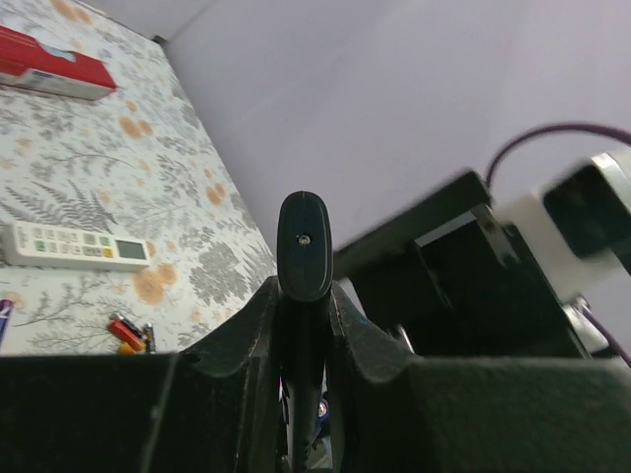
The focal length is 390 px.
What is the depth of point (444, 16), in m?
0.704
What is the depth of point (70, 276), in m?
0.374
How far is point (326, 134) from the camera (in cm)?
79.7
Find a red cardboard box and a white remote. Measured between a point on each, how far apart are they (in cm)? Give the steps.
Red cardboard box: pixel (34, 66), depth ≈ 40.1 cm
White remote: pixel (32, 243), depth ≈ 33.4 cm
Offset in the image plane ≈ 19.1 cm
Depth offset = 40.1 - 33.4 = 6.7 cm
Distance = sqrt(offset in the image plane^2 + depth offset^2) = sqrt(19.1^2 + 6.7^2) = 20.2 cm
